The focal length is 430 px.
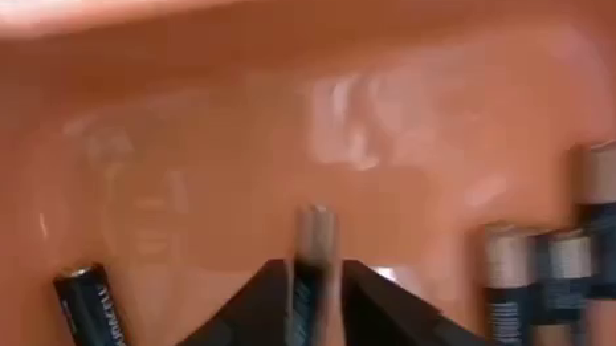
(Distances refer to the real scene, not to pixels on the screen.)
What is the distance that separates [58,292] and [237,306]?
84 mm

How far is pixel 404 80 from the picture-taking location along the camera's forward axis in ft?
0.457

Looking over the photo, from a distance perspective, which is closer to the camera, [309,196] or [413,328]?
[413,328]

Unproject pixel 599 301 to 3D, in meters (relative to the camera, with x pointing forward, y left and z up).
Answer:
(0.144, -0.095, -0.042)

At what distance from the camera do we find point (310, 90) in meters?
0.136

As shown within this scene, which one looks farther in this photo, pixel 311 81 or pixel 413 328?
pixel 311 81

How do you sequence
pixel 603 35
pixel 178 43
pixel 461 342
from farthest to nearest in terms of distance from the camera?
pixel 603 35 > pixel 178 43 > pixel 461 342

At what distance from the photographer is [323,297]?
5.37 inches

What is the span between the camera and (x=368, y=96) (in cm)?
13.8

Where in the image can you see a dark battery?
(308, 277)

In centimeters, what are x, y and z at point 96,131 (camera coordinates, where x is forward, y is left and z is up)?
(12.8, 6.6, 1.3)

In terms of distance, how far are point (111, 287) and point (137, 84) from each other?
6.6 centimetres

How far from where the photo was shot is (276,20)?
12.3 cm

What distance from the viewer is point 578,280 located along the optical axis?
0.469 feet

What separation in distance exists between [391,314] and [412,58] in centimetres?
9.1

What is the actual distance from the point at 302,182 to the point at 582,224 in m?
0.093

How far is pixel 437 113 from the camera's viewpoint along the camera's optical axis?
14.2 cm

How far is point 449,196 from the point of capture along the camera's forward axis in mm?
145
